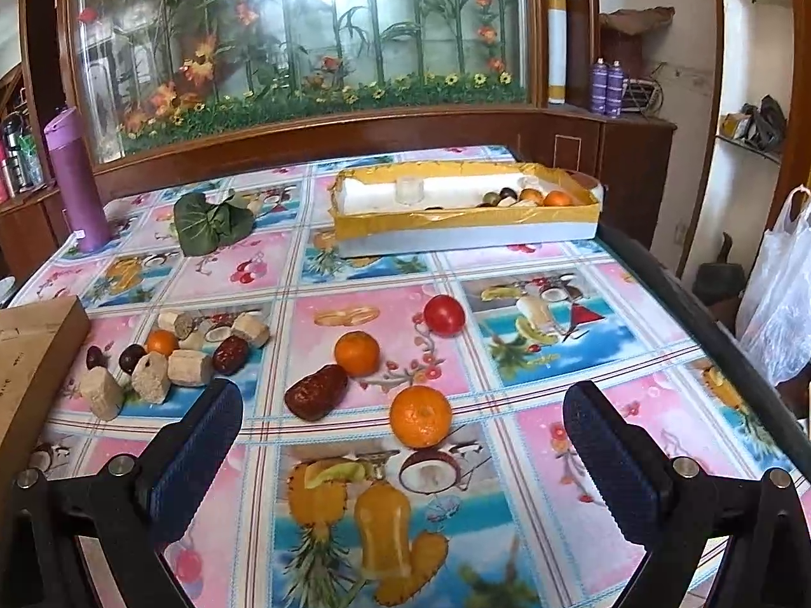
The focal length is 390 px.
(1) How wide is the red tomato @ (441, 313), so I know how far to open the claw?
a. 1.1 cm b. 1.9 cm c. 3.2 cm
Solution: c.
